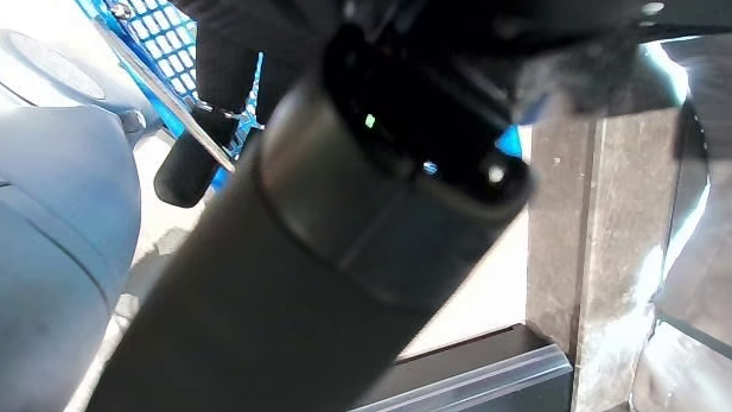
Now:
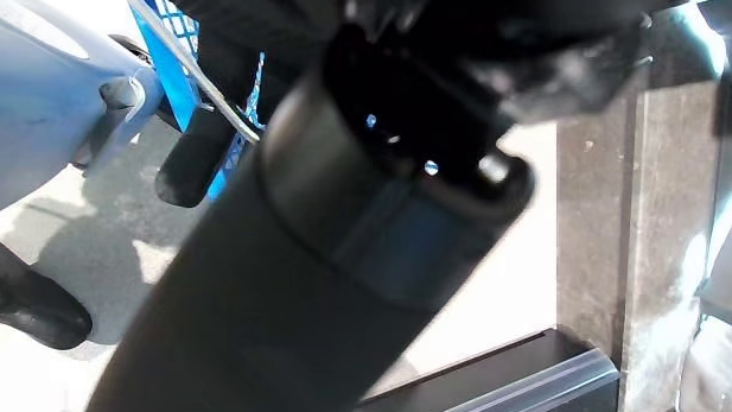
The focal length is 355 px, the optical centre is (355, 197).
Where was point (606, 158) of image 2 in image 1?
[570, 175]
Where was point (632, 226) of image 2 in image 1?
[588, 238]
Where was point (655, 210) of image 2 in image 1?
[610, 225]
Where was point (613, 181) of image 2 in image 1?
[575, 196]
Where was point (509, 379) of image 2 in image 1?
[473, 366]
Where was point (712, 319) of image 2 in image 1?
[665, 325]
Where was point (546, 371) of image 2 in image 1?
[507, 360]
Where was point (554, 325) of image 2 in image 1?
[523, 321]
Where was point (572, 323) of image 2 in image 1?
[538, 320]
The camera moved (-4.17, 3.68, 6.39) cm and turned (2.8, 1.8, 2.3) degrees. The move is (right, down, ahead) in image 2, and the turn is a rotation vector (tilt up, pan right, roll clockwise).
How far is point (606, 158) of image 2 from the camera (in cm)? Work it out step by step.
In image 1: (570, 175)
Lens distortion: small
Without the rotation = (570, 175) rotated by (-2.8, -1.8, -2.3) degrees = (554, 184)
Parallax in x = 554 − 606 = -52 px
Pixels from centre = 554 − 355 = 199 px
Depth = (focal length × move right − pixels from centre × move ahead) / parallax = (355 × (-4.17) − 199 × 6.39) / (-52) = (-1480.35 − 1271.61) / (-52) = -2751.96 / (-52) = 52.9 cm
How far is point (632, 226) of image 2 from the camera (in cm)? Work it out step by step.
In image 1: (588, 238)
Lens distortion: small
Without the rotation = (588, 238) rotated by (-2.8, -1.8, -2.3) degrees = (575, 246)
Parallax in x = 575 − 632 = -57 px
Pixels from centre = 575 − 355 = 220 px
Depth = (focal length × move right − pixels from centre × move ahead) / parallax = (355 × (-4.17) − 220 × 6.39) / (-57) = (-1480.35 − 1405.8) / (-57) = -2886.15 / (-57) = 50.6 cm
